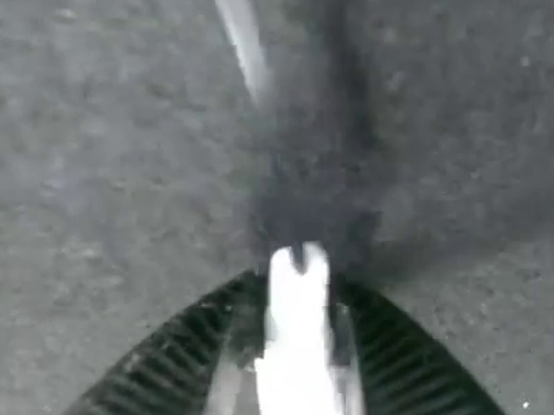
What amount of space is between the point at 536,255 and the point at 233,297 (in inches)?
2.26

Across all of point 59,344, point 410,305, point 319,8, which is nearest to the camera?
point 319,8

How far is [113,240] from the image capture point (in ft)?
0.392

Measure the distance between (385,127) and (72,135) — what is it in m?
0.050

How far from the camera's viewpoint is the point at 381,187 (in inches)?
4.09

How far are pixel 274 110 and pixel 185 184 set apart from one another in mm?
22

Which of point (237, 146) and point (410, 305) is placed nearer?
point (237, 146)

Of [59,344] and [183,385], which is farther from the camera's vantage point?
[59,344]

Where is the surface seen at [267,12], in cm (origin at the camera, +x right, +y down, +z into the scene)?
(-0.1, -2.6, 8.4)

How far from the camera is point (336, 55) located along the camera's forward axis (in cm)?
8.7

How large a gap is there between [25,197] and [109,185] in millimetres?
16

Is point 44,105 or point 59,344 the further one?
point 59,344

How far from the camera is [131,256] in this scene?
0.402 ft

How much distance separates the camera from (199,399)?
0.312 ft

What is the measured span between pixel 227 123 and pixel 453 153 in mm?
36

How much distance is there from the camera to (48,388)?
0.533 feet

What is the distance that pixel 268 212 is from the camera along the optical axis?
0.363 feet

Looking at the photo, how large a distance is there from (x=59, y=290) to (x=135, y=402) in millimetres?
46

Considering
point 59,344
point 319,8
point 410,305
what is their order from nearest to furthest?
point 319,8, point 410,305, point 59,344

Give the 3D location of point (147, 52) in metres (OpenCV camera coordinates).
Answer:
(-0.018, -0.022, 0.090)

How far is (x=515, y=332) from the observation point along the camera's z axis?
0.425 ft

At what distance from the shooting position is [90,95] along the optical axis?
9.6 centimetres

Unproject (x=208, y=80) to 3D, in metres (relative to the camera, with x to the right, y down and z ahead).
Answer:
(-0.010, -0.019, 0.092)
